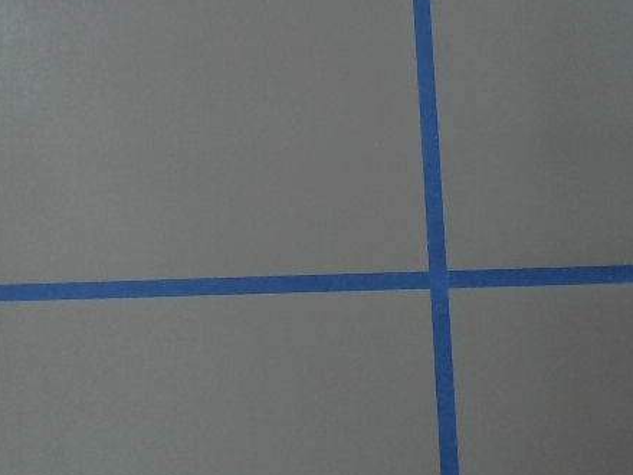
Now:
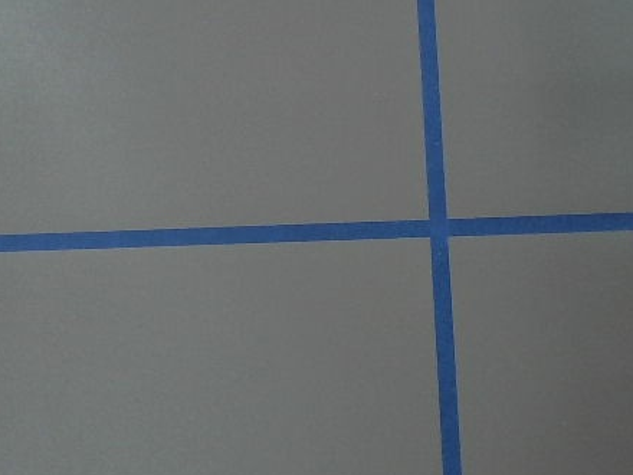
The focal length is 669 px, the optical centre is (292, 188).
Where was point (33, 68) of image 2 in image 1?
[32, 117]
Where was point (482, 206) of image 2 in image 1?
[482, 258]
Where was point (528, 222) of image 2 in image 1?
[529, 274]
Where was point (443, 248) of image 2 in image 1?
[444, 300]
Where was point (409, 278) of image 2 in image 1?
[409, 330]
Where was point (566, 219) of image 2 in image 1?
[566, 271]
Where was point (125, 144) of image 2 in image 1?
[124, 194]
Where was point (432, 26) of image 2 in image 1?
[431, 75]
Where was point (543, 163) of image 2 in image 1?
[543, 214]
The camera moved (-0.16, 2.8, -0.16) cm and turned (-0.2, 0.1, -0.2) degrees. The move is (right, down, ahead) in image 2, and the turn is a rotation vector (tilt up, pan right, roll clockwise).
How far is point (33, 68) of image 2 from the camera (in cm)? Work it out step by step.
Match in image 1: (32, 117)
Lens distortion: small
Without the rotation = (32, 117) rotated by (0.2, -0.1, 0.2) degrees = (31, 114)
Shift in y = 114 - 68 = 46 px
Pixels from centre = 114 - 188 = -74 px
Depth = (focal length * move down - pixels from centre * move ahead) / shift = (669 * 2.8 - (-74) * (-0.16)) / 46 = (1873.2 - 11.84) / 46 = 1861.36 / 46 = 40.5 cm
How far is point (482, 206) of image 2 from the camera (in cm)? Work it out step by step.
Match in image 1: (482, 258)
Lens distortion: small
Without the rotation = (482, 258) rotated by (0.2, -0.1, 0.2) degrees = (480, 256)
Shift in y = 256 - 206 = 50 px
Pixels from centre = 256 - 188 = 68 px
Depth = (focal length * move down - pixels from centre * move ahead) / shift = (669 * 2.8 - 68 * (-0.16)) / 50 = (1873.2 - (-10.88)) / 50 = 1884.08 / 50 = 37.7 cm
